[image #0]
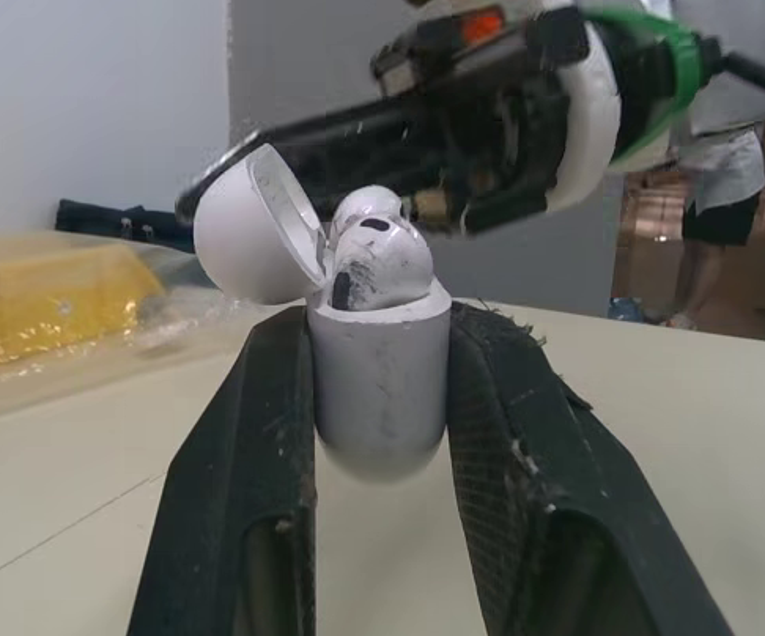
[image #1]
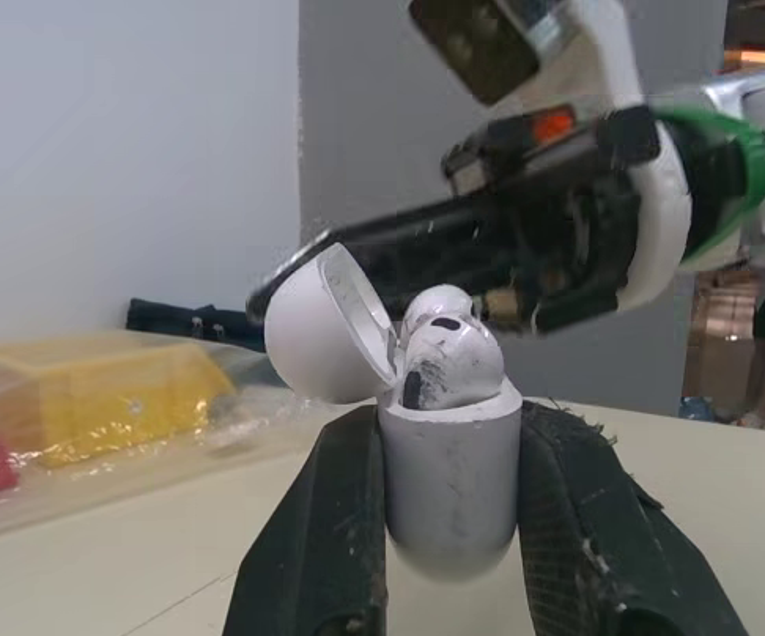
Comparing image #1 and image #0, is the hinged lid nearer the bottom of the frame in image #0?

no

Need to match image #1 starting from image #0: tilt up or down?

up

